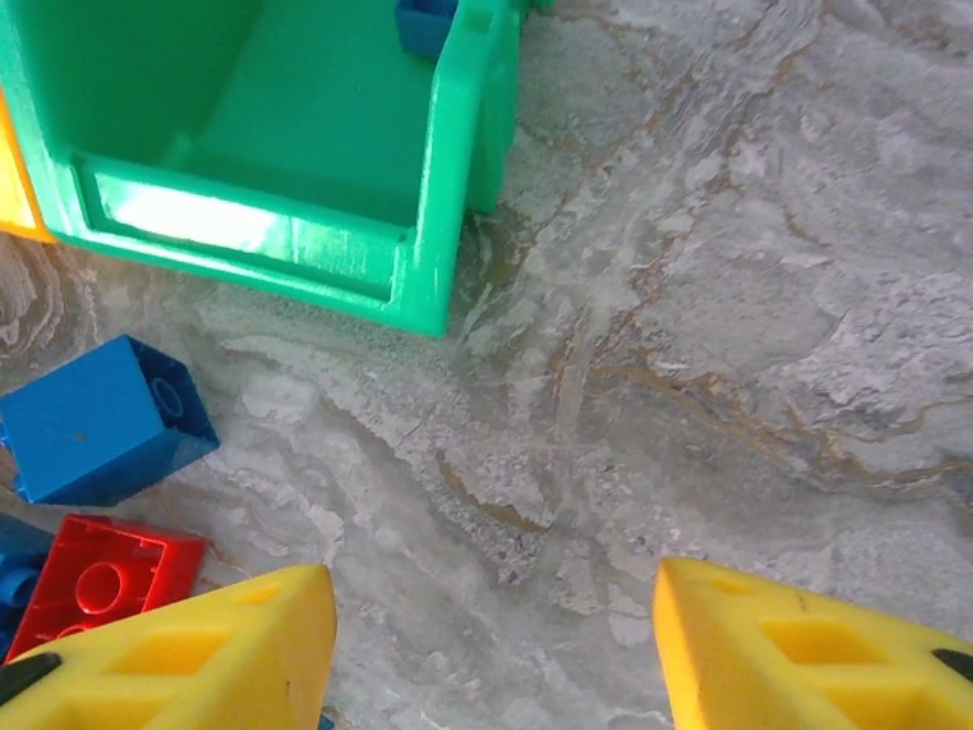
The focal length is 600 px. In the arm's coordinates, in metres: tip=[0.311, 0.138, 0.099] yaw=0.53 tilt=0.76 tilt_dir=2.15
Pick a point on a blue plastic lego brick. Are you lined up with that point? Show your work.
Blue plastic lego brick: pixel (423, 22)
Where the gripper would land, going straight down: (508, 576)
Offset right in the picture ≈ -0.023 m
Offset up in the picture ≈ 0.177 m
Picture right, in the arm's axes = (cos(yaw), sin(yaw)) = (cos(0.53), sin(0.53)) = (0.863, 0.506)
Picture up, in the arm's axes = (-sin(yaw), cos(yaw)) = (-0.506, 0.863)
Move = offset right × picture right + offset up × picture up = -0.023 × (0.863, 0.506) + 0.177 × (-0.506, 0.863) = (-0.109, 0.141) m
New position = tip + move = (0.311, 0.138) + (-0.109, 0.141) = (0.202, 0.279) m
Distance to move = √((-0.109)² + 0.141²) = 0.178 m
Lined up (within 0.02 m)? 0.178 ≥ 0.02, so no
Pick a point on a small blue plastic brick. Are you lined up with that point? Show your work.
Small blue plastic brick: pixel (113, 422)
Where the gripper would land, going straight down: (508, 576)
Offset right in the picture ≈ -0.103 m
Offset up in the picture ≈ 0.040 m
Picture right, in the arm's axes = (cos(yaw), sin(yaw)) = (cos(0.53), sin(0.53)) = (0.863, 0.506)
Picture up, in the arm's axes = (-sin(yaw), cos(yaw)) = (-0.506, 0.863)
Move = offset right × picture right + offset up × picture up = -0.103 × (0.863, 0.506) + 0.040 × (-0.506, 0.863) = (-0.109, -0.018) m
New position = tip + move = (0.311, 0.138) + (-0.109, -0.018) = (0.202, 0.120) m
Distance to move = √((-0.109)² + (-0.018)²) = 0.110 m
Lined up (within 0.02 m)? 0.110 ≥ 0.02, so no
